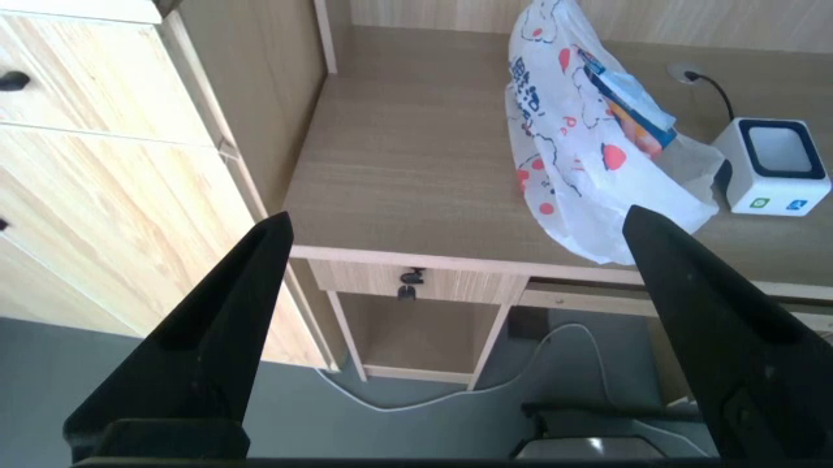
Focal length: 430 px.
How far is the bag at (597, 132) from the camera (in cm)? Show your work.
Actual span ~ 16.7 cm
Opposite edges: (527, 201), (643, 88)
Apparent span = sqrt((643 - 527)**2 + (201 - 88)**2) = 162 px
Distance from the camera = focal length * actual span / apparent span = 430 * 16.7 / 162 = 44.3 cm
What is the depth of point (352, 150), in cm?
59.2
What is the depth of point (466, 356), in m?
1.04
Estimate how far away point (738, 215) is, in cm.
54.8
